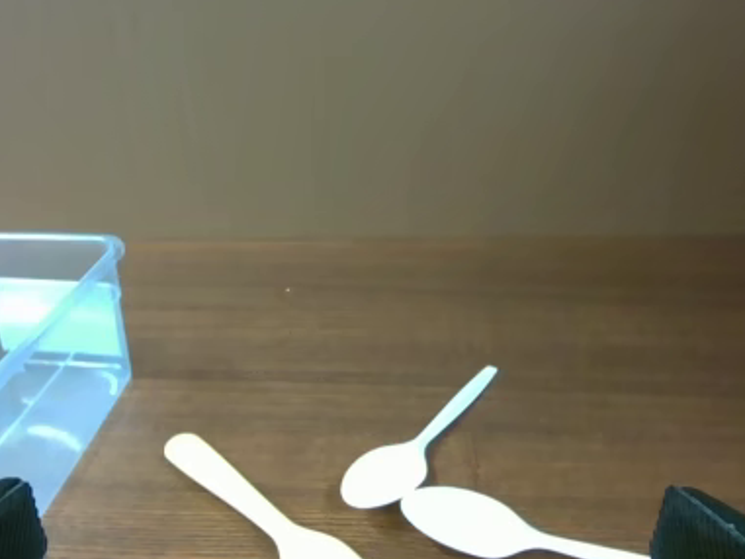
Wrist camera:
Question: Which image half, left or right, should the arm drop a lid in so it shares a side with the pale handle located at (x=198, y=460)?
Answer: Left.

Question: If the pale handle were knocked straight sideways toward the closer of the photo's left and right edges, which edge would it head for, right or left?
Answer: Left.

